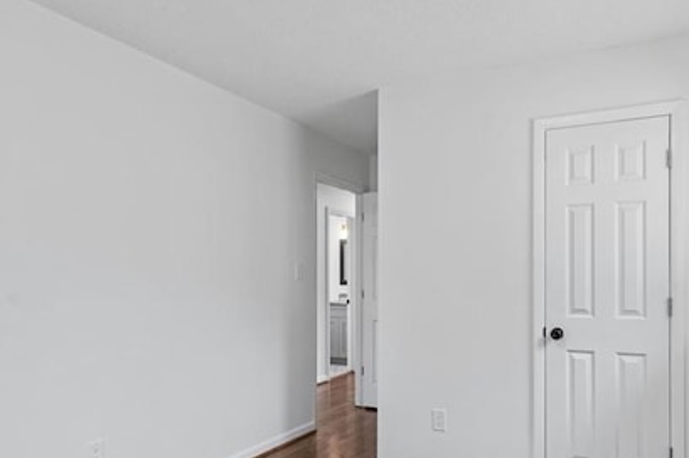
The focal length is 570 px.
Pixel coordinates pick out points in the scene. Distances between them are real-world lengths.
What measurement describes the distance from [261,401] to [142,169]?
1.76 meters

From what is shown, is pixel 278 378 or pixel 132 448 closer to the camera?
pixel 132 448

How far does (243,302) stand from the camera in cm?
385

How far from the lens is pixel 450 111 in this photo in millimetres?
3350

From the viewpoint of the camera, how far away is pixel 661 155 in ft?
8.89

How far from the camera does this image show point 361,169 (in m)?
5.45

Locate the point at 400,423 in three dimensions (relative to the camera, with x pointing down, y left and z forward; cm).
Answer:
(118, -34, 339)

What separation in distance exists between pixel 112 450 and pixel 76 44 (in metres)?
1.96

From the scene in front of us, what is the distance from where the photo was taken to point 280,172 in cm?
427

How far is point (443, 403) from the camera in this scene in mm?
3247

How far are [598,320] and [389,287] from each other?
123 cm

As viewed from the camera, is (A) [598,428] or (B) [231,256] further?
(B) [231,256]

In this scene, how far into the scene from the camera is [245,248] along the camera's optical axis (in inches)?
153

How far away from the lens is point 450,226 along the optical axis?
130 inches

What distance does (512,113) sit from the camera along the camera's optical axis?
3147mm

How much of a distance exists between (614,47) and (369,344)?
3.20 metres

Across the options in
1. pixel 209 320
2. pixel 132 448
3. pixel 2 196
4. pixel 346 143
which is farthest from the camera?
pixel 346 143

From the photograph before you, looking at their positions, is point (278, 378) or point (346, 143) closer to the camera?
point (278, 378)

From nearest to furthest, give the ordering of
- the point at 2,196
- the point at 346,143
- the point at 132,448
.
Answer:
the point at 2,196, the point at 132,448, the point at 346,143

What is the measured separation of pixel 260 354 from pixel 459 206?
174cm

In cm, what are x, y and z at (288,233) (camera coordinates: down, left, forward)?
(4, 40, 432)

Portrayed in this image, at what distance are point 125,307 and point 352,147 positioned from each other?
275cm

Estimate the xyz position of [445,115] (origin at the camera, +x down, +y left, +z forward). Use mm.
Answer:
(-663, -599, 3367)
